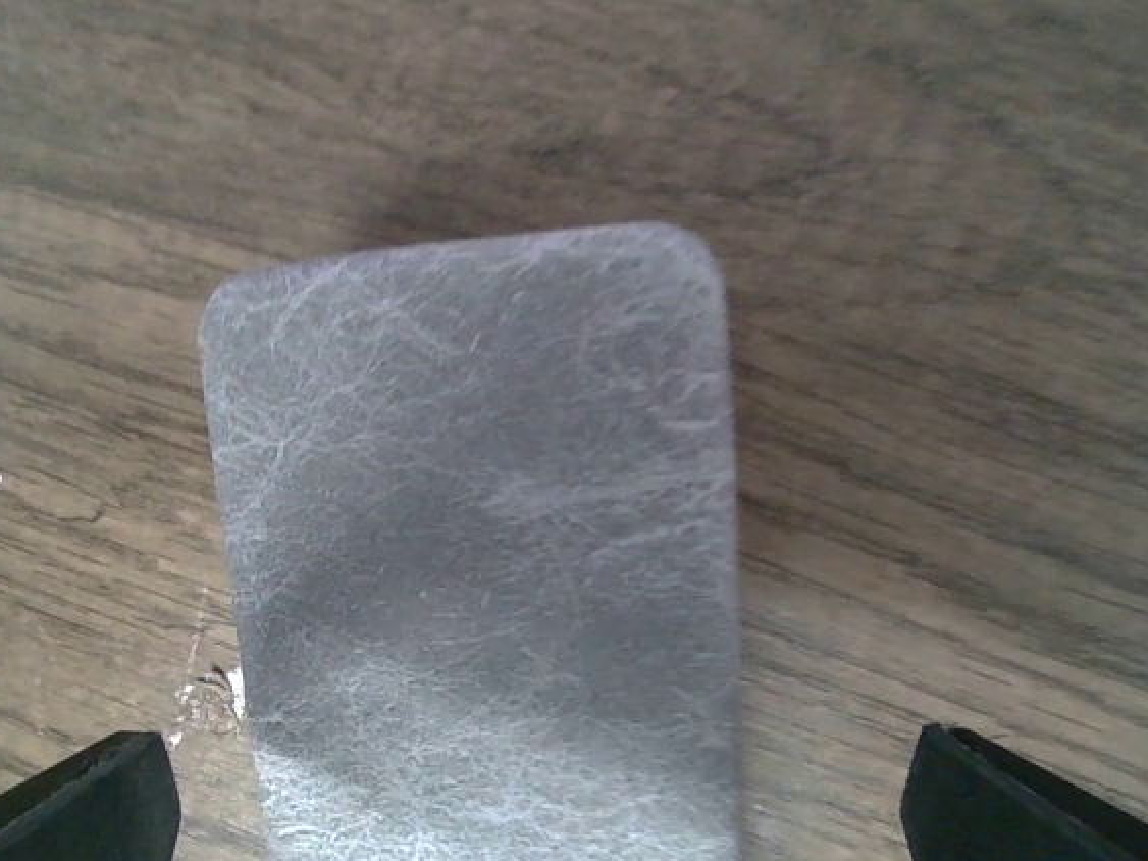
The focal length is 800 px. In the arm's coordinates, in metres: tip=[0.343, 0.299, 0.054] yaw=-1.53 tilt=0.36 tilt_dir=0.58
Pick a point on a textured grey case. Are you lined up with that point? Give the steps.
Textured grey case: pixel (474, 437)
Going straight down, the gripper lands at: (545, 762)
Error right in the picture ≈ -0.008 m
Error up in the picture ≈ 0.040 m
Picture right, in the arm's axes = (cos(yaw), sin(yaw)) = (cos(-1.53), sin(-1.53)) = (0.041, -0.999)
Picture up, in the arm's axes = (-sin(yaw), cos(yaw)) = (0.999, 0.041)
Move = error right * picture right + error up * picture up = -0.008 * (0.041, -0.999) + 0.040 * (0.999, 0.041) = (0.040, 0.010) m
Goal = tip + move = (0.343, 0.299) + (0.040, 0.010) = (0.383, 0.309) m
Distance to move = sqrt(0.040^2 + 0.010^2) = 0.041 m
Lined up (within 0.02 m)? 0.041 >= 0.02, so no
